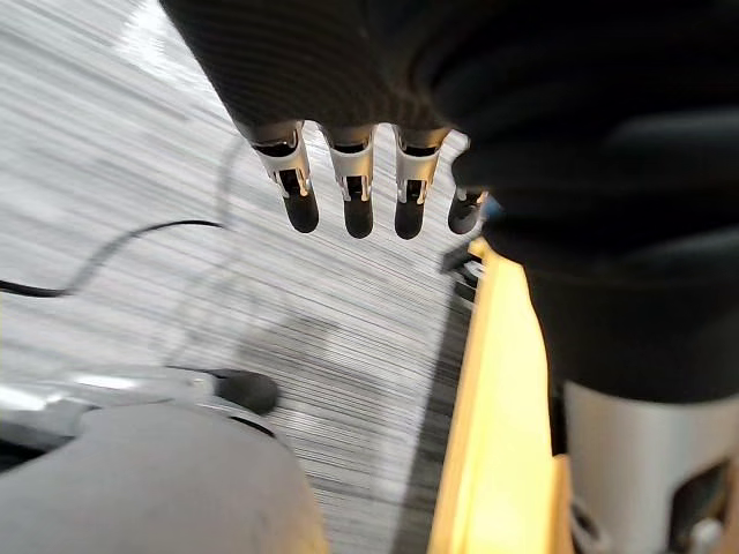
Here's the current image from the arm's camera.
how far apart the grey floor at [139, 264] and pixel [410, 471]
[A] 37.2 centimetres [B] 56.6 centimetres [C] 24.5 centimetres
B
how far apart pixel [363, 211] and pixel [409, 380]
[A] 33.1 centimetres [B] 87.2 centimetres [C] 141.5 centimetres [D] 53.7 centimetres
D
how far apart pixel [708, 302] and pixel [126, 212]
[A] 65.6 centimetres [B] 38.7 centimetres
A
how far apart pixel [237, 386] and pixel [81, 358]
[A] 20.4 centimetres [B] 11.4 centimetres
A
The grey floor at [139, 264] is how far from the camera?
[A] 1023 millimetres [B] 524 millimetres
B
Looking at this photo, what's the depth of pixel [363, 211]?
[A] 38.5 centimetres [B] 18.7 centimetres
B
